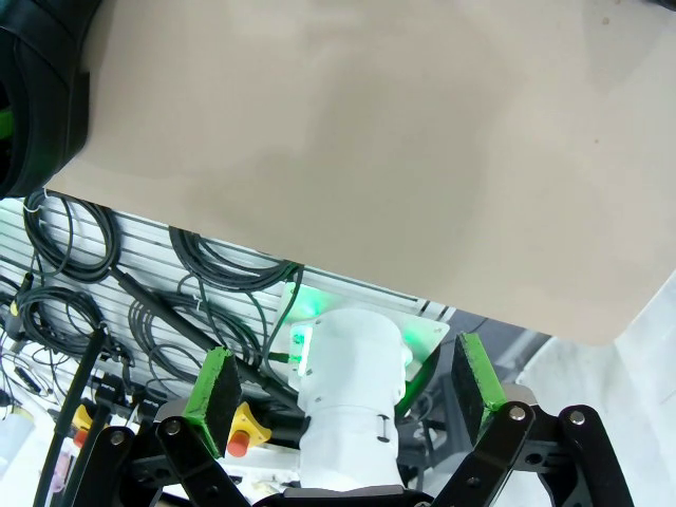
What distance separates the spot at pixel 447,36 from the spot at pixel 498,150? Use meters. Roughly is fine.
Approximately 0.08 meters
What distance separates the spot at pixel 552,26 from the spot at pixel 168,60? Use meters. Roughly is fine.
Approximately 0.26 meters
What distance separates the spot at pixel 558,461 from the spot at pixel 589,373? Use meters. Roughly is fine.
Approximately 1.45 meters
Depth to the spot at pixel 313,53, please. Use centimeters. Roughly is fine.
Approximately 22 centimeters
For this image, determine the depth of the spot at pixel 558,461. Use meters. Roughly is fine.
Approximately 0.08 meters
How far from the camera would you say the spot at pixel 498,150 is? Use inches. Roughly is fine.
Approximately 9 inches
